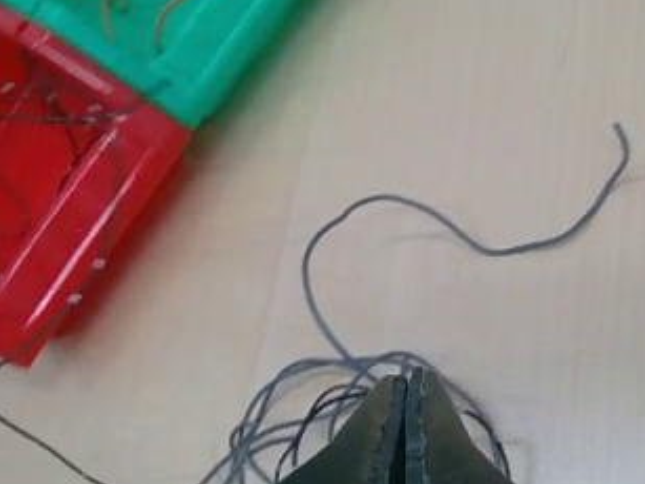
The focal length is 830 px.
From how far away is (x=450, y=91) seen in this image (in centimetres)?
32.9

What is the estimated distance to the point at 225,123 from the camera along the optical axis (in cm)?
39.3

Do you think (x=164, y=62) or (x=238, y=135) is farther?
(x=238, y=135)

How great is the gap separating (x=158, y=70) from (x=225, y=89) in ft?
0.098

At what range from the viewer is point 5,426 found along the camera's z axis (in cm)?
38.6

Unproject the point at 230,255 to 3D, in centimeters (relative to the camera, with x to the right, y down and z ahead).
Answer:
(-3.8, 0.6, 35.6)

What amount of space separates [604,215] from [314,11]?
185 mm

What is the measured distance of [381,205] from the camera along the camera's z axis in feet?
1.061

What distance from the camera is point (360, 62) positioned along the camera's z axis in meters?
0.364

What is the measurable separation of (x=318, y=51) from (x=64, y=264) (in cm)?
14.2

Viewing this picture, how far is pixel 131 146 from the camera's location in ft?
1.164

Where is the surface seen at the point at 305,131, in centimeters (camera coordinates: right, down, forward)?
(-0.6, -4.7, 36.3)

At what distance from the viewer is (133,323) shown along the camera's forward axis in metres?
0.370

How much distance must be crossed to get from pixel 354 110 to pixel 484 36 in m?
0.062

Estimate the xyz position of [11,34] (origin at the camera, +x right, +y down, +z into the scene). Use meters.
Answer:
(-0.124, -0.083, 0.360)

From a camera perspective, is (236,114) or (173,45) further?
(236,114)

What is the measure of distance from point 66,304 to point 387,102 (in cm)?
15.5

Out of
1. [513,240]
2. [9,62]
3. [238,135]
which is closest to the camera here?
[513,240]

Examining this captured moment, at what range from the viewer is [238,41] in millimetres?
362

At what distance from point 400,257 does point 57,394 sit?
17.0 cm

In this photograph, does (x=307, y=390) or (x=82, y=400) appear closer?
(x=307, y=390)

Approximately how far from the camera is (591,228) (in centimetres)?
27.0

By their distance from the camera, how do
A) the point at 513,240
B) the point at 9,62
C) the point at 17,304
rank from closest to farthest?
1. the point at 513,240
2. the point at 17,304
3. the point at 9,62
